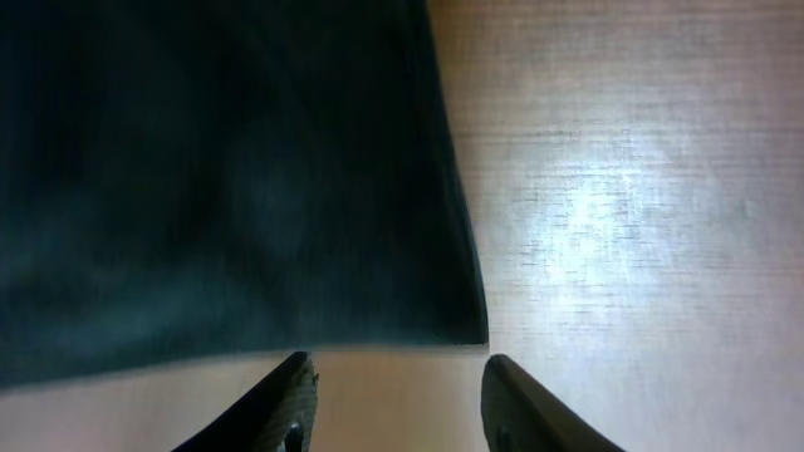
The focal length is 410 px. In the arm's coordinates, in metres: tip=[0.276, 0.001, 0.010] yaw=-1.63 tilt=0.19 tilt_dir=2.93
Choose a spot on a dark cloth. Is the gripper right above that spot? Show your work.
Dark cloth: at (233, 207)
Where the gripper would land: (400, 315)
Offset right in the picture ≈ -0.038 m
Offset up in the picture ≈ 0.033 m
Picture right, in the arm's axes = (cos(yaw), sin(yaw)) = (cos(-1.63), sin(-1.63)) = (-0.059, -0.998)
Picture up, in the arm's axes = (-sin(yaw), cos(yaw)) = (0.998, -0.059)
Move = offset right × picture right + offset up × picture up = -0.038 × (-0.059, -0.998) + 0.033 × (0.998, -0.059) = (0.035, 0.036) m
Goal = tip + move = (0.276, 0.001) + (0.035, 0.036) = (0.311, 0.037) m
Length of the move = √(0.035² + 0.036²) = 0.050 m
Lined up (within 0.02 m)? 0.050 ≥ 0.02, so no
